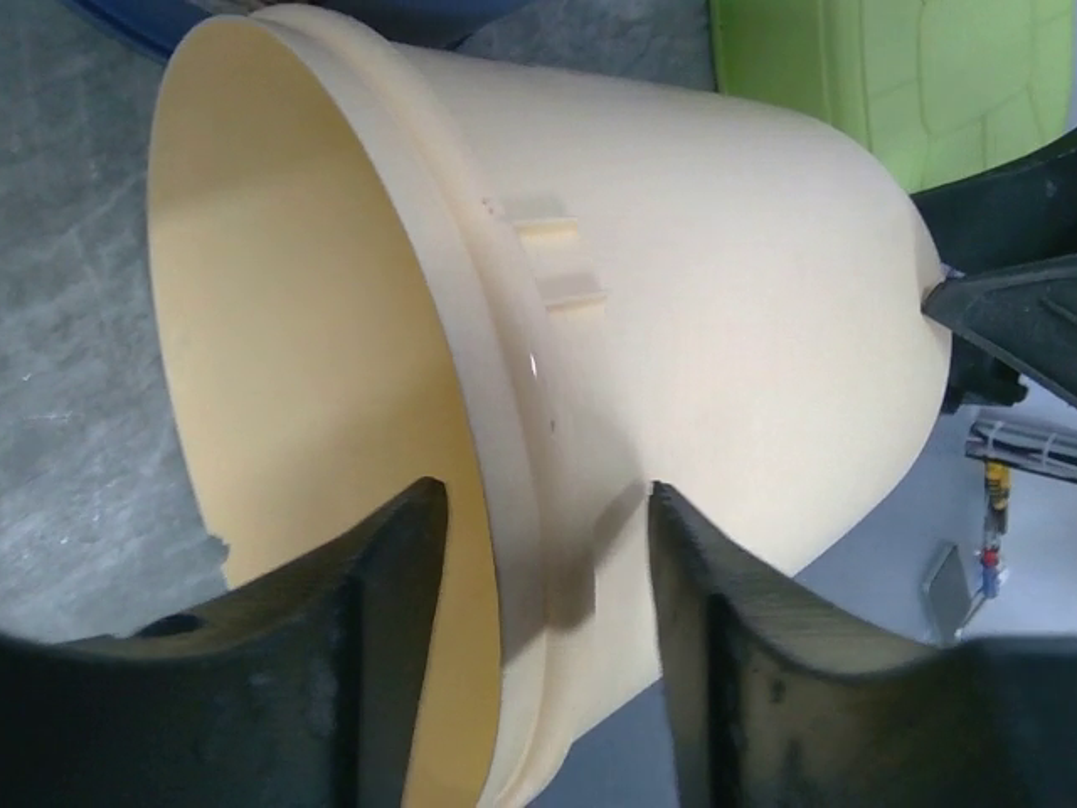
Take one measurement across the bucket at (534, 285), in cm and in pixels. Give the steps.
Real size ≈ 23.0 cm
Opposite edges: (218, 536), (735, 99)
Size in the image = √((735 − 218)² + (536 − 99)²) = 677 px
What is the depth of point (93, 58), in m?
0.263
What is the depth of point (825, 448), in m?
0.213
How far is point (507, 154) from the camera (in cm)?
14.8
